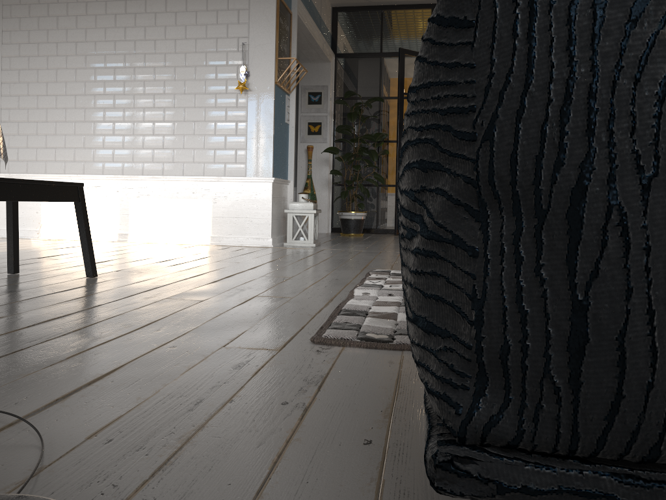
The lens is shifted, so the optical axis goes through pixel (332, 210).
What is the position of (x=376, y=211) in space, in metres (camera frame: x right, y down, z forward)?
(0.58, 0.02, 7.58)

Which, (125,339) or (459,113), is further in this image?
(125,339)

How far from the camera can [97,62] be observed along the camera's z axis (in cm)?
517

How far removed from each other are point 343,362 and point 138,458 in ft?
2.03

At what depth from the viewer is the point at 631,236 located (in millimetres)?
363

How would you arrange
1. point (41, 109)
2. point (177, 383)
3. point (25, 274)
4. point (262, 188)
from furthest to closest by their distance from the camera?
point (41, 109), point (262, 188), point (25, 274), point (177, 383)

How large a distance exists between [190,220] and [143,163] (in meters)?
0.67

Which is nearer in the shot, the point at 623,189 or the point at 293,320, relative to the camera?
the point at 623,189

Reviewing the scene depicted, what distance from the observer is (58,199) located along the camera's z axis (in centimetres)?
256

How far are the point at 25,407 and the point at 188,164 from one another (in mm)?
4127

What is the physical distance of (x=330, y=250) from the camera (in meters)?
4.73

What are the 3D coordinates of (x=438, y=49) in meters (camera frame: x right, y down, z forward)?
(0.08, -0.13, 0.45)

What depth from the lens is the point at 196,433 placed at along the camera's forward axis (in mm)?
947

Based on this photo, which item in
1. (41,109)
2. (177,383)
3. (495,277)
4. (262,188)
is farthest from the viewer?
(41,109)

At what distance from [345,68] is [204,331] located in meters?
6.37

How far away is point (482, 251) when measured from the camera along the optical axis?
42 cm

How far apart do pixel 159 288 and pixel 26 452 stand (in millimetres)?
1673

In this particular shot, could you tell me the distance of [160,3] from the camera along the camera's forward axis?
5067 mm

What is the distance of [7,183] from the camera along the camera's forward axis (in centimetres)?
226

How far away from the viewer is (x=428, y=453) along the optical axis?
0.42 metres

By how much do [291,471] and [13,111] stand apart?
216 inches

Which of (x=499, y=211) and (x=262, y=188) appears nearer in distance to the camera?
(x=499, y=211)

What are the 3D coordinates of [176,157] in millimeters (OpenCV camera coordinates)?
(-1375, -469, 5058)
